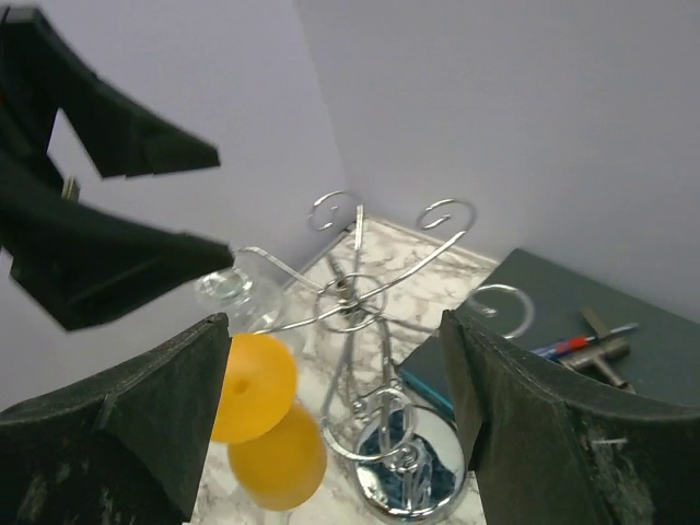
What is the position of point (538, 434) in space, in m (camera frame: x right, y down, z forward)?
(0.032, 0.029, 0.074)

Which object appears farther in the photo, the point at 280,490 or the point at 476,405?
the point at 280,490

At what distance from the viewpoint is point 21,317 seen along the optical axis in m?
0.56

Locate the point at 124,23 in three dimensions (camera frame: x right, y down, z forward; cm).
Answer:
(-28.5, -30.1, 52.7)

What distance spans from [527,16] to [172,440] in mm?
549

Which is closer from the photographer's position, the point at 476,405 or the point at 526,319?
the point at 476,405

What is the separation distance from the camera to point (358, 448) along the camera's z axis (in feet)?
1.82

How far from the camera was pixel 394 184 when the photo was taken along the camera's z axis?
0.82 metres

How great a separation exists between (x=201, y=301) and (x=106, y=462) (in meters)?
0.29

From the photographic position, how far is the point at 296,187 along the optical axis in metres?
0.82

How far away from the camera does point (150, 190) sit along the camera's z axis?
62.3 centimetres

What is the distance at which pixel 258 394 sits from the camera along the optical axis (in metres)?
0.27

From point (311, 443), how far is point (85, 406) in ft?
0.98

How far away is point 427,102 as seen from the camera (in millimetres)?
649

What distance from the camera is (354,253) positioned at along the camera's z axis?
0.83 m

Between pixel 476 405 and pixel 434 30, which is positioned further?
pixel 434 30

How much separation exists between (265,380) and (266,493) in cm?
11.7
